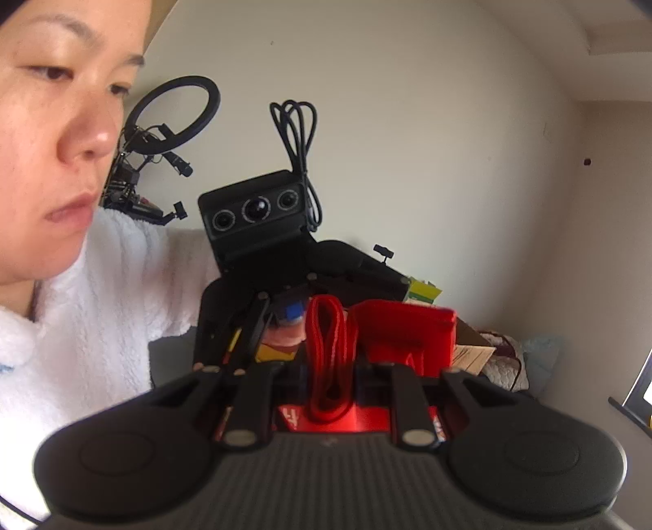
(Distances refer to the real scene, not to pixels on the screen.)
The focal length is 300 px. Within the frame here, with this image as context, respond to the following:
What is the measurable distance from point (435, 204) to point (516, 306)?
0.881 m

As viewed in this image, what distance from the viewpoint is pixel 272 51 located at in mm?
925

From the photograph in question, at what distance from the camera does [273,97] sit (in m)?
0.991

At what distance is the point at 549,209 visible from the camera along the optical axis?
1.409 m

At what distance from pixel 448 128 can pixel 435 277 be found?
705 mm

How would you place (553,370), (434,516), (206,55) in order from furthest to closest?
(553,370)
(206,55)
(434,516)

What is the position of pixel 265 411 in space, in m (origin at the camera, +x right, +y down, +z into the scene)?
(-0.015, 0.031, 0.066)

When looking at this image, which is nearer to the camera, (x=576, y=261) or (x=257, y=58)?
(x=257, y=58)

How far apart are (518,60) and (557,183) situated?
76.6 cm

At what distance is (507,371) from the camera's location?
1179 millimetres

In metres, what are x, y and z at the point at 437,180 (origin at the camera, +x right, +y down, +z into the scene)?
(0.488, -0.437, 1.233)

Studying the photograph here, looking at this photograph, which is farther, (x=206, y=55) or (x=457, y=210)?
(x=457, y=210)

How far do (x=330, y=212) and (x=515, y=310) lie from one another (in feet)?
4.159

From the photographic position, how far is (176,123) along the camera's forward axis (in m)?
0.923

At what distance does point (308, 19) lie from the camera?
35.30 inches

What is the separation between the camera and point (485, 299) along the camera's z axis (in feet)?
4.924

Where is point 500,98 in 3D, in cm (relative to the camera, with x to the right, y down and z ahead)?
(87.0, -91.1, 114.5)

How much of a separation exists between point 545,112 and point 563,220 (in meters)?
0.665

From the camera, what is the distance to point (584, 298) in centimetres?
117.5

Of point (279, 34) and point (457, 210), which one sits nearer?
point (279, 34)

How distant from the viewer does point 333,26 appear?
3.036 ft

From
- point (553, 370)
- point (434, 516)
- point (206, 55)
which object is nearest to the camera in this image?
point (434, 516)

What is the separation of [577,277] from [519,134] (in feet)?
2.744
